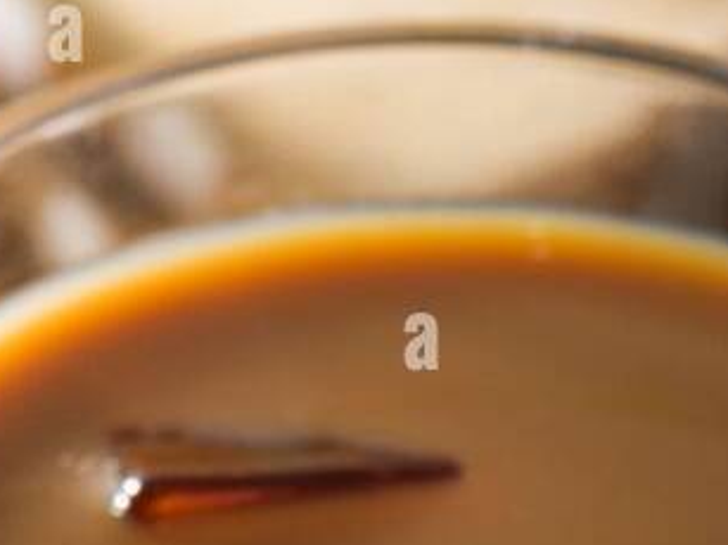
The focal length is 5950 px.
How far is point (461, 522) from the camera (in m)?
0.35
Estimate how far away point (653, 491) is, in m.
0.36
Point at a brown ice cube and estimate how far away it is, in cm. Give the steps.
Position in the image: (250, 470)
Edge pixels: (105, 472), (456, 463)
Apparent size = sqrt((456 - 105)^2 + (472 - 463)^2) = 351 px
True size: about 2.1 cm
Depth = focal length * true size / apparent size = 5950 * 2.1 / 351 = 35.6 cm
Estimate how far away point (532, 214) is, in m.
0.38
